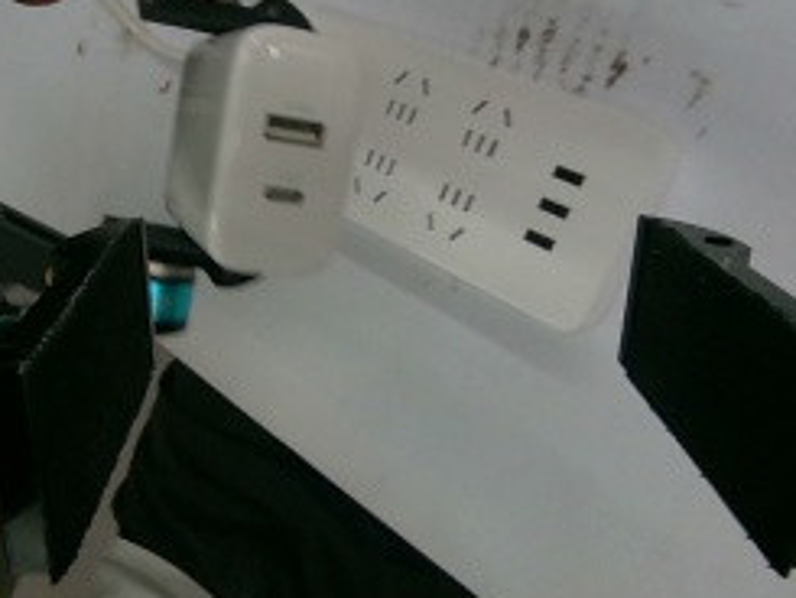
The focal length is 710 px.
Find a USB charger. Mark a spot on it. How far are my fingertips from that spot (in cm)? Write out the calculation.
Where the fingertips would meet: pixel (370, 261), depth ~ 11.2 cm
USB charger: pixel (271, 105), depth ~ 14.4 cm
Forward = object depth - fingertip depth = 14.4 - 11.2 = 3.2 cm
Right of the fingertips ~ -1.8 cm
Down from the fingertips ~ -3.0 cm
Straight-line distance = sqrt(forward**2 + right**2 + down**2) = sqrt(3.2**2 + (-1.8)**2 + (-3.0)**2) = 4.7 cm
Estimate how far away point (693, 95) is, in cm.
28.3
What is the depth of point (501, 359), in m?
0.320
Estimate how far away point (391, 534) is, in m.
0.344
